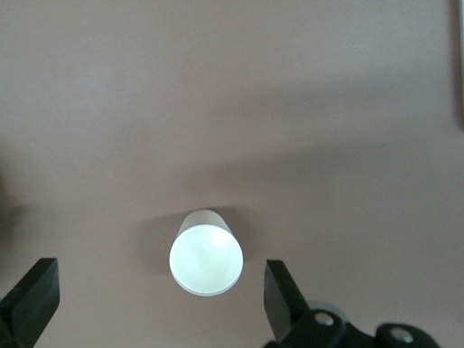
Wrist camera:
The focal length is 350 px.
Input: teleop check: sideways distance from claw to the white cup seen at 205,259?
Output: 1.3 in to the right
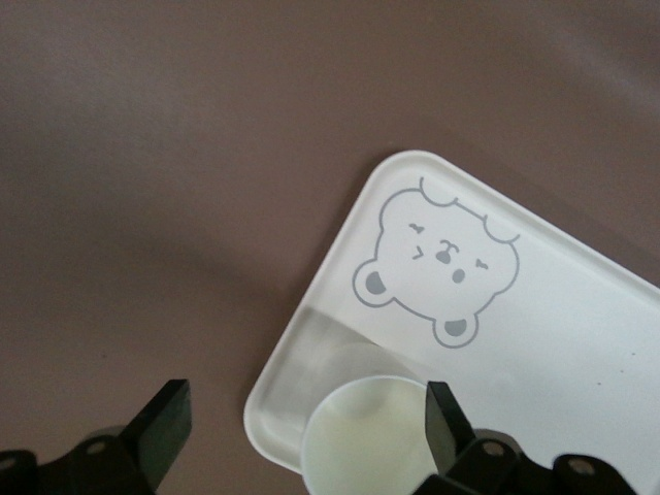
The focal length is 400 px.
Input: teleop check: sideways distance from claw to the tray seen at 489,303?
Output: 4.5 in to the right
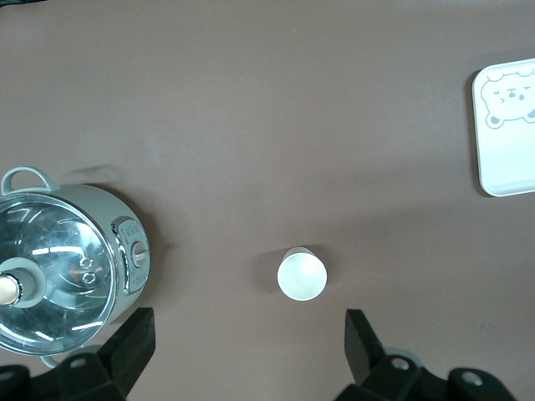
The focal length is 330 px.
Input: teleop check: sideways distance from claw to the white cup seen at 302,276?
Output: 2.3 in to the right
